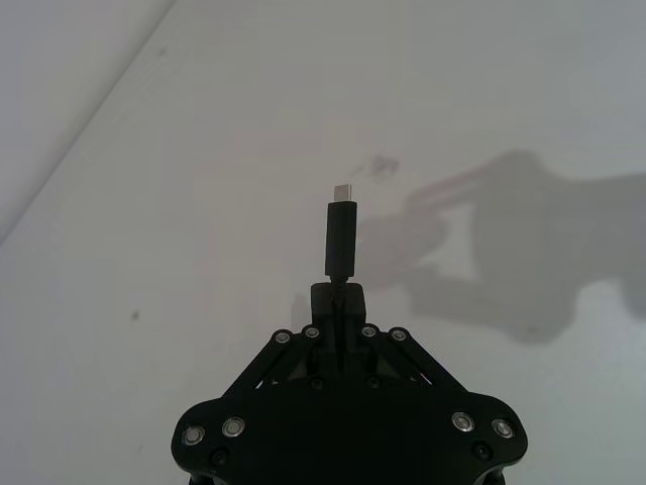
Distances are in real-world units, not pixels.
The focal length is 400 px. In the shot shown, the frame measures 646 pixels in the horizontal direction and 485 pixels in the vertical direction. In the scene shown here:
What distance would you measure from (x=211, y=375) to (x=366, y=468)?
7.69 inches

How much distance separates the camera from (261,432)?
10.2 centimetres

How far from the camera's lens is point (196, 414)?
0.107 meters

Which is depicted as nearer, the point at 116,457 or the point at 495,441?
the point at 495,441

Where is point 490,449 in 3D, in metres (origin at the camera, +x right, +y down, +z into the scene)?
(0.043, 0.052, 0.100)

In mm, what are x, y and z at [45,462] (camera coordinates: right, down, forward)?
(-178, 140, 253)

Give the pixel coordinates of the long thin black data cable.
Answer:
[341, 233]

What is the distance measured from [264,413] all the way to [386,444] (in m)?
0.033

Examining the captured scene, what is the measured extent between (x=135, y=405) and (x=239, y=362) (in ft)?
0.245

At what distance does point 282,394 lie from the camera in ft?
0.370

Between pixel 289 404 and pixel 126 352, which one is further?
pixel 126 352

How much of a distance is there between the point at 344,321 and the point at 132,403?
0.623 feet

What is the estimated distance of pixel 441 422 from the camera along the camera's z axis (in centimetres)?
10.5

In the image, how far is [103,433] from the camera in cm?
25.7

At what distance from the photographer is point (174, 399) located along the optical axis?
0.263 metres

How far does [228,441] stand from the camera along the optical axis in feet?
0.328

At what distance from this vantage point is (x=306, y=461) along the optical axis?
0.316 ft

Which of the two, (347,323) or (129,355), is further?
(129,355)
